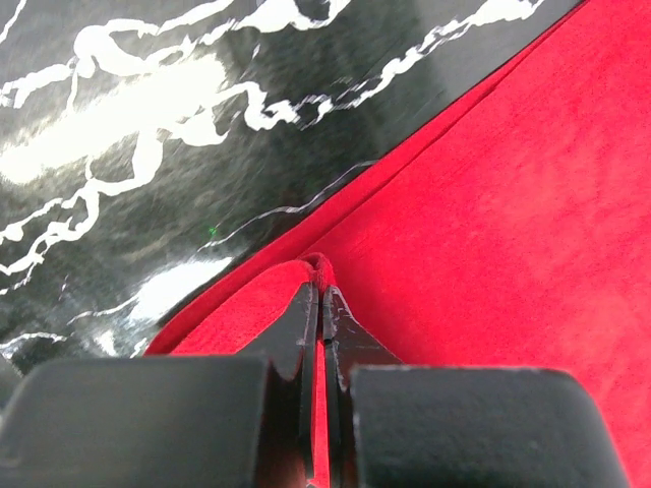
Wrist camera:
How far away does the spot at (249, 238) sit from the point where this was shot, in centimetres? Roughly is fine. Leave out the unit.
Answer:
20
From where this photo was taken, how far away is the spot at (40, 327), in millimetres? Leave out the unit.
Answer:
197
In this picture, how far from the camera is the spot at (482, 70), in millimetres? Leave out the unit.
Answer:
199
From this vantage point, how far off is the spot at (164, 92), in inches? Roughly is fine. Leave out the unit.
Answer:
7
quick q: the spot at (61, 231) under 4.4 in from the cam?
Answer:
No
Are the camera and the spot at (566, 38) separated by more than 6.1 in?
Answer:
Yes
